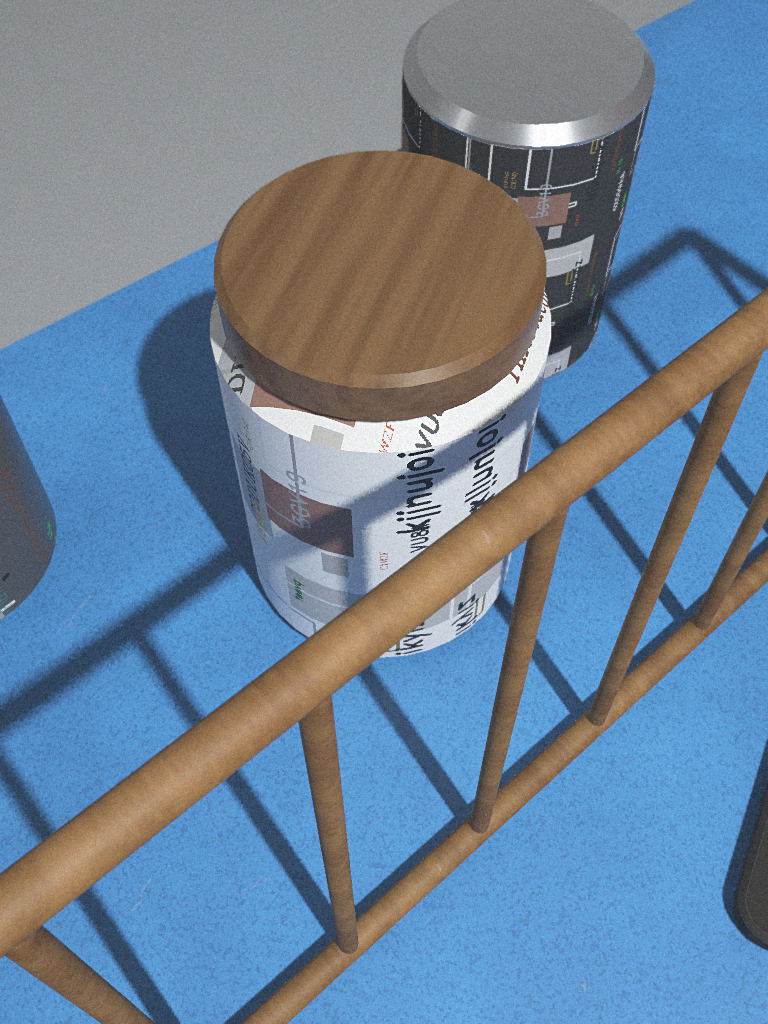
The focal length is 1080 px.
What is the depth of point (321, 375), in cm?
22.5
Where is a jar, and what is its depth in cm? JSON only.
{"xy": [376, 372], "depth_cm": 22.4}
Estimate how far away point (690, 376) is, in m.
0.16
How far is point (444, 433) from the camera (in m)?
0.24
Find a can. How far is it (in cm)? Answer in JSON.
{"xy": [539, 131], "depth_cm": 29.8}
